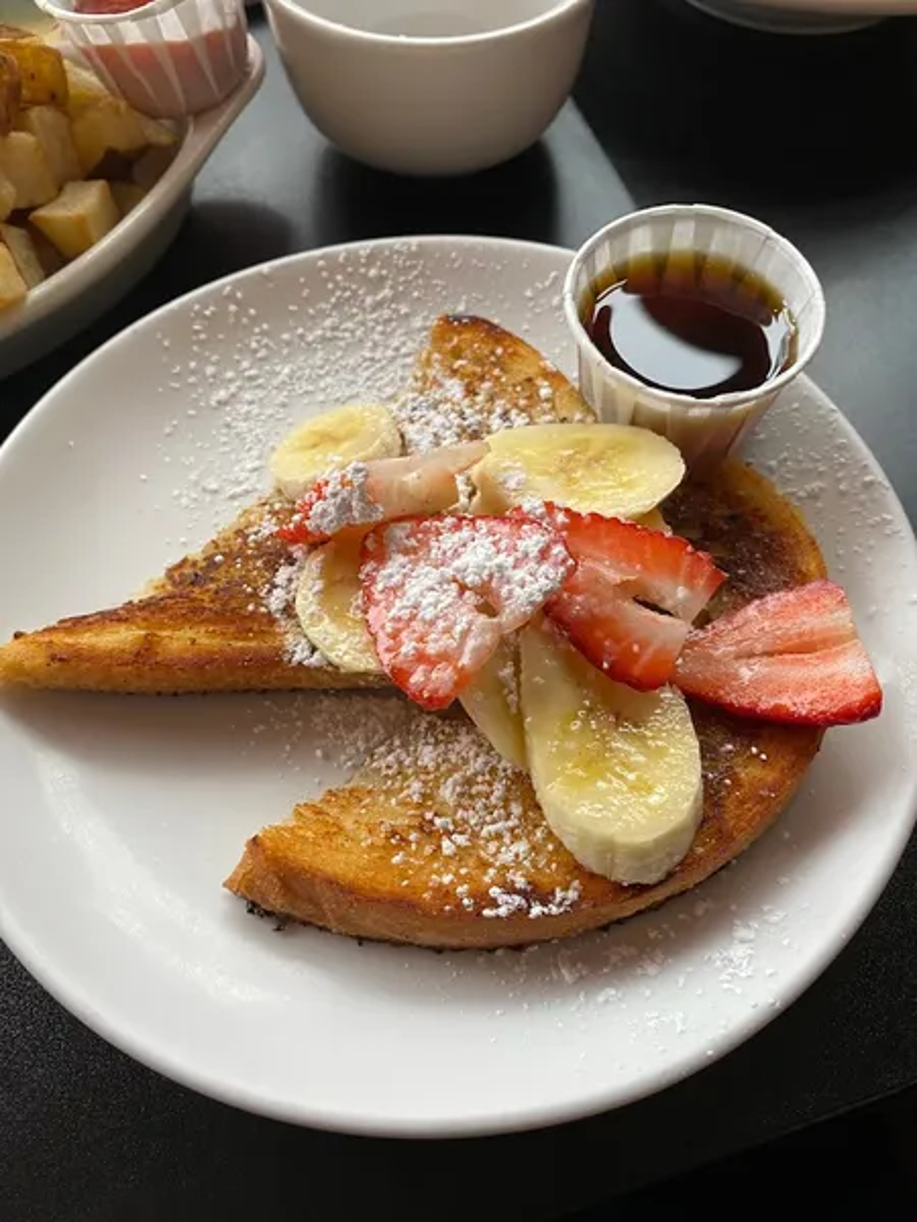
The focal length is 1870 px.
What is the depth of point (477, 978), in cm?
36.6
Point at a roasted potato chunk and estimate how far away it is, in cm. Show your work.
Pixel: (78, 216)
Edge pixels: (45, 237), (111, 196)
Size in the image = √((111 - 45)² + (237 - 196)²) = 78 px
Actual size ≈ 1.9 cm
Distance from the camera = focal length · actual size / size in the image = 1870 · 1.9 / 78 = 45.6 cm
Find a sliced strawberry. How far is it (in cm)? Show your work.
Pixel: (453, 595)
Edge pixels: (378, 650), (547, 526)
Size in the image = √((547 - 378)² + (650 - 526)²) = 210 px
Actual size ≈ 4.2 cm
Distance from the camera = focal length · actual size / size in the image = 1870 · 4.2 / 210 = 37.4 cm
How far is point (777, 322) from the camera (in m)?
0.418
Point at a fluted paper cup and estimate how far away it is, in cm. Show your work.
Pixel: (702, 241)
Edge pixels: (669, 438), (714, 208)
Size in the image = √((714 - 669)² + (438 - 208)²) = 234 px
Actual size ≈ 5.2 cm
Distance from the camera = focal length · actual size / size in the image = 1870 · 5.2 / 234 = 41.6 cm
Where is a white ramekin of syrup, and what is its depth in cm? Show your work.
Pixel: (691, 322)
Edge pixels: (567, 316), (822, 330)
Size in the image = √((822 - 567)² + (330 - 316)²) = 255 px
Actual size ≈ 5.7 cm
Distance from the camera = focal length · actual size / size in the image = 1870 · 5.7 / 255 = 41.8 cm
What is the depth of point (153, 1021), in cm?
35.6
